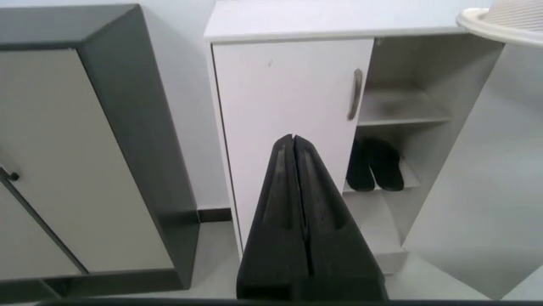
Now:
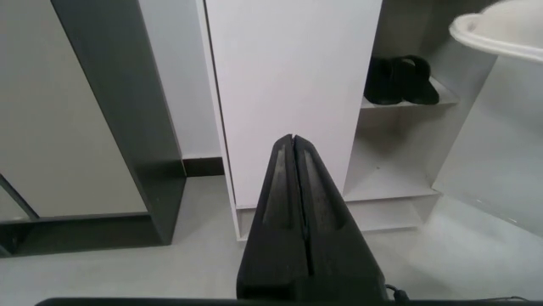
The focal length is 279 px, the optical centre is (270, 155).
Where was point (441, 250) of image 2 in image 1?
[411, 294]
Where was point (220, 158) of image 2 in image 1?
[228, 207]
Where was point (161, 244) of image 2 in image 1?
[182, 288]
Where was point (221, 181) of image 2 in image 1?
[230, 225]
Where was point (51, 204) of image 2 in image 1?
[99, 263]
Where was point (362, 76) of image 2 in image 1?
[341, 183]
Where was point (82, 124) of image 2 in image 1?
[131, 215]
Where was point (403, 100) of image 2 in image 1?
[376, 186]
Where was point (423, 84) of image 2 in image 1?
[394, 170]
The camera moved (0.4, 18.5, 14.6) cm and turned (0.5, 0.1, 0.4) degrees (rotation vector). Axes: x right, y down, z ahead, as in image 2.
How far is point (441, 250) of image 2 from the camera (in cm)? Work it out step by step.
Match in image 1: (411, 294)
Lens distortion: small
Corrected for the turn = (411, 294) rotated by (-0.5, -0.1, -0.4) degrees = (412, 296)
Shift in y = 296 − 250 = 46 px
Pixels from centre = 296 − 155 = 141 px
Depth = (focal length × move down − pixels from centre × move ahead) ÷ shift = (279 × 18.5 − 141 × 14.6) ÷ 46 = (5161.5 − 2058.6) ÷ 46 = 3102.9 ÷ 46 = 67.5 cm
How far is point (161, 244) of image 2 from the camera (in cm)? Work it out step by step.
Match in image 1: (182, 288)
Lens distortion: small
Corrected for the turn = (182, 288) rotated by (-0.5, -0.1, -0.4) degrees = (182, 292)
Shift in y = 292 − 244 = 48 px
Pixels from centre = 292 − 155 = 137 px
Depth = (focal length × move down − pixels from centre × move ahead) ÷ shift = (279 × 18.5 − 137 × 14.6) ÷ 48 = (5161.5 − 2000.2) ÷ 48 = 3161.3 ÷ 48 = 65.9 cm
